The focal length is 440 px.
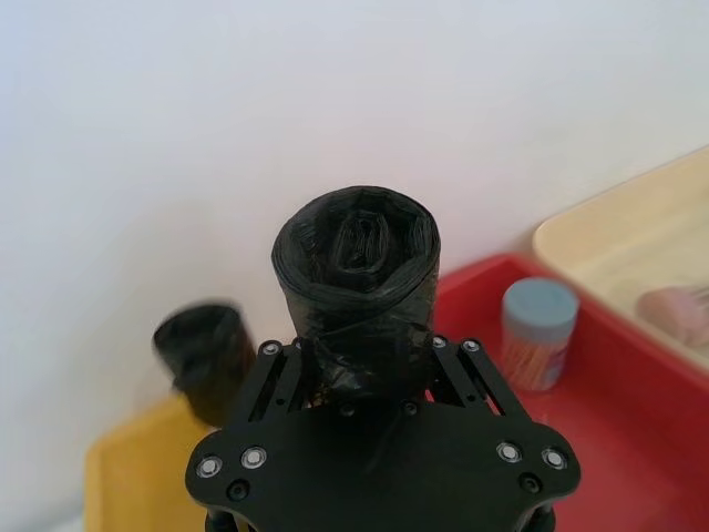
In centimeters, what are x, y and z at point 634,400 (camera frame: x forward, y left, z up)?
(30.9, -20.1, -9.6)

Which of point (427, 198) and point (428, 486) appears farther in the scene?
point (427, 198)

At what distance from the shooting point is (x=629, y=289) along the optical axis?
0.439m

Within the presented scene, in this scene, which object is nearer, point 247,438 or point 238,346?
point 247,438

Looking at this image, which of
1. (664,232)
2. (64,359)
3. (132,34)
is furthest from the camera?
(664,232)

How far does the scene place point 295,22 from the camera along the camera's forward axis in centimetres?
22.8

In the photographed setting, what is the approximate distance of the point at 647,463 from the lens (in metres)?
0.295

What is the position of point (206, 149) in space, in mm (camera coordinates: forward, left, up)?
(235, 80, 64)

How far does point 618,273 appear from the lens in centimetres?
45.8

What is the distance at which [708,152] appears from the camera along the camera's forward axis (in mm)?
476

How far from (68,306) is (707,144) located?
622mm

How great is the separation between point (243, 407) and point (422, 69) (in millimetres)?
239

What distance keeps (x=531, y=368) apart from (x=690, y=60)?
31.9 centimetres

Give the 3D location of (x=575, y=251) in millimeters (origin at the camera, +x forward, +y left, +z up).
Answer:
(447, -229, 17)

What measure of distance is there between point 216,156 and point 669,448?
354mm

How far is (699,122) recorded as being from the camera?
0.446 meters

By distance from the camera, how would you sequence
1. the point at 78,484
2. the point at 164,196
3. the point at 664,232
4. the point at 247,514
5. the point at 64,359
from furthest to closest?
the point at 664,232 → the point at 78,484 → the point at 64,359 → the point at 164,196 → the point at 247,514

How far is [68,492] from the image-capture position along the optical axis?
1.051 feet

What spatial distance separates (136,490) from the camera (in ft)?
1.021

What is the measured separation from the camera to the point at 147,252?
0.253m

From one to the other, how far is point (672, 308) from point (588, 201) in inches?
4.82

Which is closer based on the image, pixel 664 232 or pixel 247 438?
pixel 247 438

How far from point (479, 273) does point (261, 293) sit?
0.614 ft
